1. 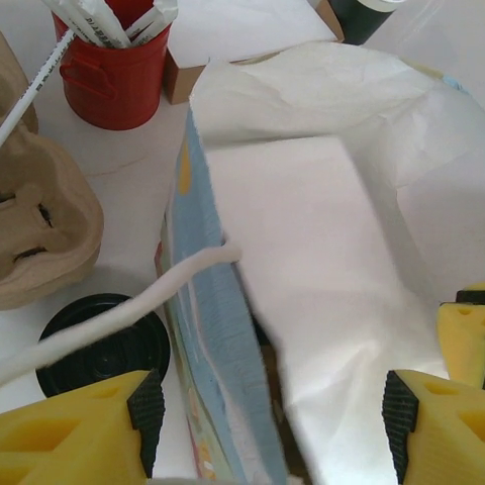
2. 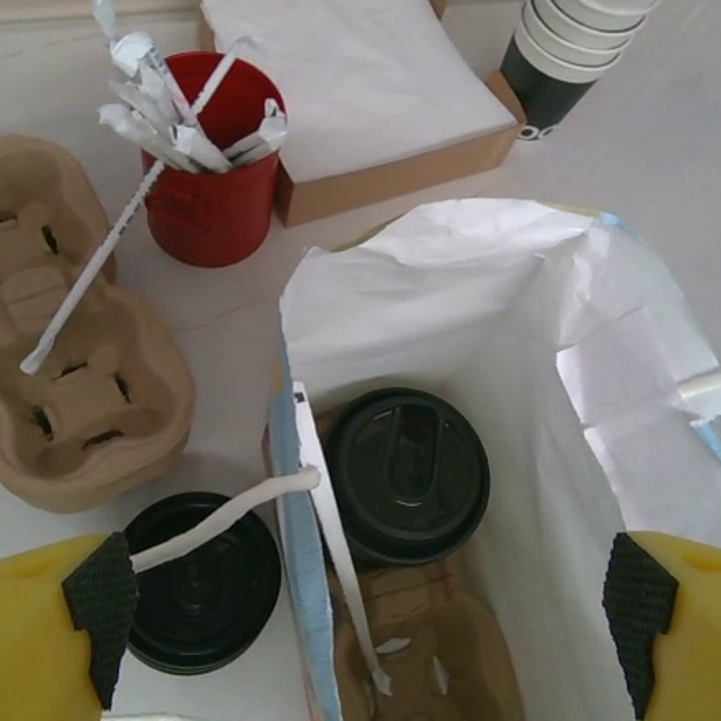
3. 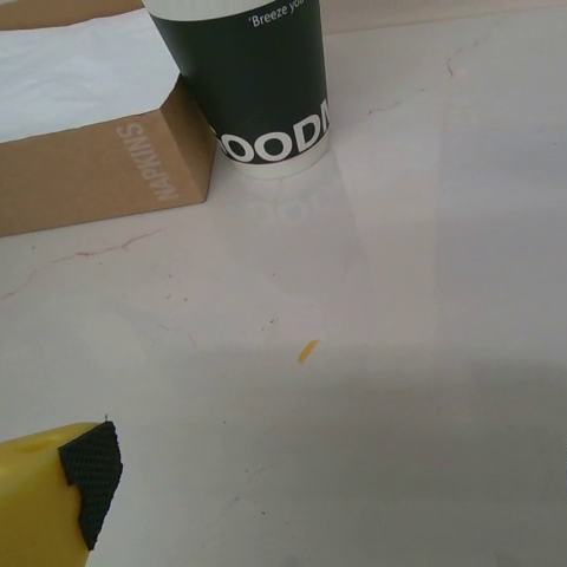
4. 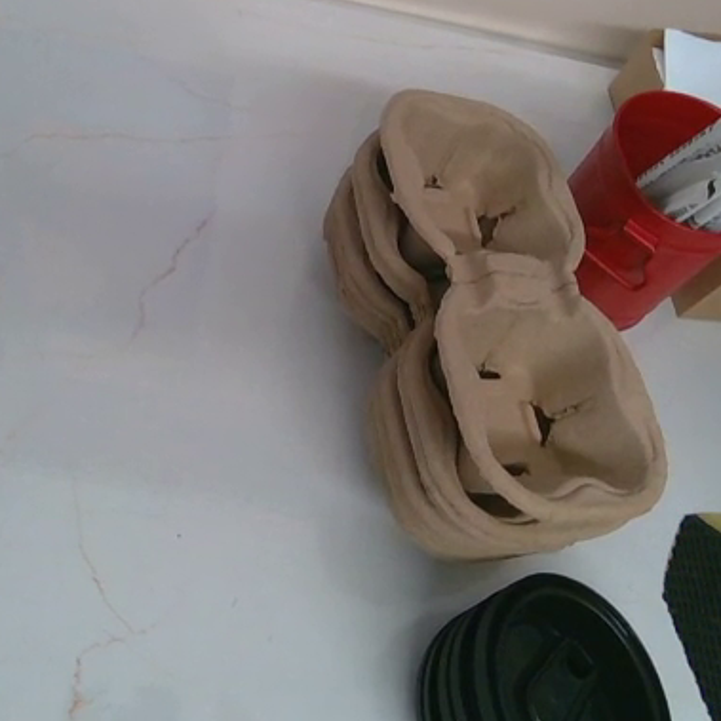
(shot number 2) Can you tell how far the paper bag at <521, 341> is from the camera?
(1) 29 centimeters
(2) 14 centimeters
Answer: (1) 29 centimeters
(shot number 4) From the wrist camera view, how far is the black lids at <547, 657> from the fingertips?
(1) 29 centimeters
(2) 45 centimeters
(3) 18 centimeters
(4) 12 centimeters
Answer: (1) 29 centimeters
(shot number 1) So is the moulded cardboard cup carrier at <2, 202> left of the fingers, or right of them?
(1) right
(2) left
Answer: (2) left
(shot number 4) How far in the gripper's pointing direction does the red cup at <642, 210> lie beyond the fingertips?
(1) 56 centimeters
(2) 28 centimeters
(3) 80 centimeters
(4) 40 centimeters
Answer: (2) 28 centimeters
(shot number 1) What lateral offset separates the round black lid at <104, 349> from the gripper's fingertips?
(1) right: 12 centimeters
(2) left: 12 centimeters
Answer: (2) left: 12 centimeters
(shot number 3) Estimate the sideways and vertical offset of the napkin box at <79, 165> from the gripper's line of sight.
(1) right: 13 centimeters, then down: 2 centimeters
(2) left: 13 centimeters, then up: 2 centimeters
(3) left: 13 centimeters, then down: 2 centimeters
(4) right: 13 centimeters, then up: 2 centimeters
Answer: (2) left: 13 centimeters, then up: 2 centimeters
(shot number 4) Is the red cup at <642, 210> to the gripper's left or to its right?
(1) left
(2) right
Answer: (2) right
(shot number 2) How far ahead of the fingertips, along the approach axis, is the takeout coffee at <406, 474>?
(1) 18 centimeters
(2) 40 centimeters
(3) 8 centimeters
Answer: (1) 18 centimeters
